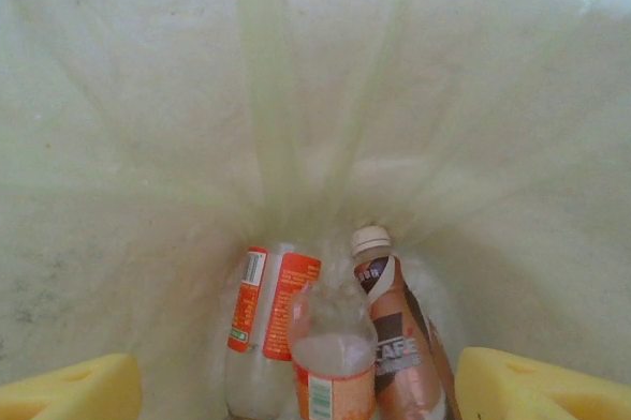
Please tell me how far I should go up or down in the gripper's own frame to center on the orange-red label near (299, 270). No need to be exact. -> It's 0.10 m down in the gripper's frame.
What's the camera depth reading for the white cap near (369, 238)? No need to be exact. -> Estimated at 0.33 m.
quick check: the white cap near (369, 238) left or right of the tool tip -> Should be right.
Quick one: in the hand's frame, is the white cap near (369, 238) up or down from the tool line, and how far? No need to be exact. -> Move 0.09 m down.
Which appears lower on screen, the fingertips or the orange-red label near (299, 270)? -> The fingertips are lower in the image.
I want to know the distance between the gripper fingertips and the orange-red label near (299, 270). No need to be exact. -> Something like 0.21 m.
